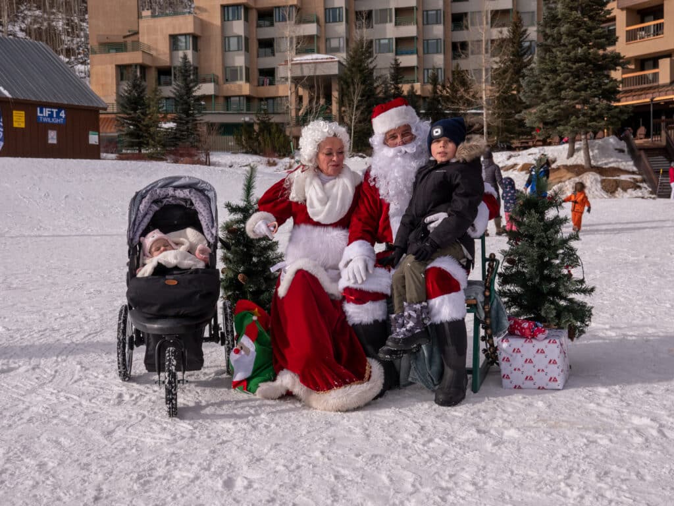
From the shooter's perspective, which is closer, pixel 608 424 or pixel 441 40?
pixel 608 424

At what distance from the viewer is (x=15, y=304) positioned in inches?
313

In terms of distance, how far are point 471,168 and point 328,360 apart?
1.61 metres

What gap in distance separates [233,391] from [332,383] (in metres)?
0.85

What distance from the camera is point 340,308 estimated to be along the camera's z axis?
4.73 meters

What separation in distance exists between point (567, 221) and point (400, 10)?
5320 centimetres

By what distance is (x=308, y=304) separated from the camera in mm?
4547

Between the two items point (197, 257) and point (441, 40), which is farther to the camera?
point (441, 40)

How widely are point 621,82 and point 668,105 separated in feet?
39.0

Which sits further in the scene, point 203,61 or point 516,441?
point 203,61

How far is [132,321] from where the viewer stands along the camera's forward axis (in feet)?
14.6

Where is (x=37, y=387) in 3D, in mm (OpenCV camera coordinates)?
(-2195, 988, 4855)

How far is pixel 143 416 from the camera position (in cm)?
424

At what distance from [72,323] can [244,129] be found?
132 ft

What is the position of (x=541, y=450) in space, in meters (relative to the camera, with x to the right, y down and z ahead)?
(1.12, 1.08, 3.62)

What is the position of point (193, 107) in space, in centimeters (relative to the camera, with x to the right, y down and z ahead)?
(-897, -909, 4144)

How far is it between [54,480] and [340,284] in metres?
2.18

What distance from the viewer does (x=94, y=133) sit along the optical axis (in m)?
31.3

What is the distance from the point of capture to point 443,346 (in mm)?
4457

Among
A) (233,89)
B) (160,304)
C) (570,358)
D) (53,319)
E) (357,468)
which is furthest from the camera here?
(233,89)

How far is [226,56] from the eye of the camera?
5412 centimetres

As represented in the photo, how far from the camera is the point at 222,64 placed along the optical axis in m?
53.9

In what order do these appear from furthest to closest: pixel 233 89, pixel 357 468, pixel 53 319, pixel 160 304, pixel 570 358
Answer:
pixel 233 89 > pixel 53 319 > pixel 570 358 > pixel 160 304 > pixel 357 468
